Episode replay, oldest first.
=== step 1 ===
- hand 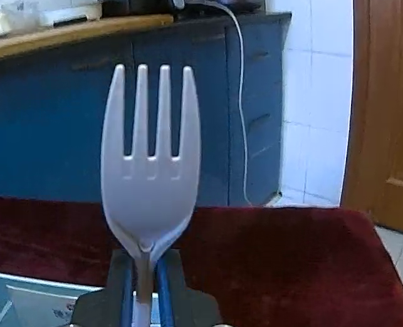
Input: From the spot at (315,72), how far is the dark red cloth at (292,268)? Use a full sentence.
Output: As the crow flies, the spot at (315,72) to the dark red cloth at (292,268) is 117.8 cm.
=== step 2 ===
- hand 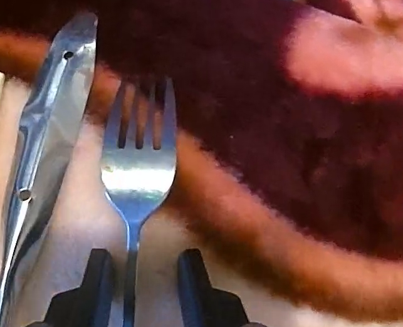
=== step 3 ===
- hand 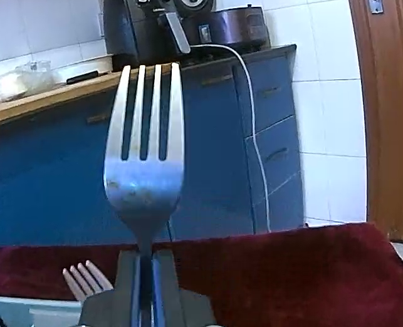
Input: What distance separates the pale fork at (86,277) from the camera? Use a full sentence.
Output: Seen from the camera, the pale fork at (86,277) lies at a depth of 21.4 cm.
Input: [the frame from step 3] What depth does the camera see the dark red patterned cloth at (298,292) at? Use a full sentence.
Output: The dark red patterned cloth at (298,292) lies at roughly 36.7 cm from the camera.
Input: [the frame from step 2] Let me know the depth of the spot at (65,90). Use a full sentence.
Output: Looking through the camera, the spot at (65,90) is about 13.2 cm away.
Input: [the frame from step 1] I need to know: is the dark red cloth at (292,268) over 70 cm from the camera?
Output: no
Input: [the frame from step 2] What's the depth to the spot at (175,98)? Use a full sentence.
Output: Measured from the camera, the spot at (175,98) is 13.7 cm away.
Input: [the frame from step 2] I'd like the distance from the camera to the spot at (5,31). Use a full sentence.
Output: The spot at (5,31) lies at roughly 13.7 cm from the camera.
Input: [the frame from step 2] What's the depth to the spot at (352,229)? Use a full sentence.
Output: Relative to the camera, the spot at (352,229) sits at a depth of 13.2 cm.
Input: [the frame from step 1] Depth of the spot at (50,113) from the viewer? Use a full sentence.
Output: Seen from the camera, the spot at (50,113) lies at a depth of 71.9 cm.
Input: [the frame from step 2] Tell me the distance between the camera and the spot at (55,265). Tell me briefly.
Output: The depth of the spot at (55,265) is 11.8 cm.
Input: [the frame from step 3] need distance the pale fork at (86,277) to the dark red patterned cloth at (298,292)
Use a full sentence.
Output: The distance separating the pale fork at (86,277) and the dark red patterned cloth at (298,292) is roughly 23.5 cm.
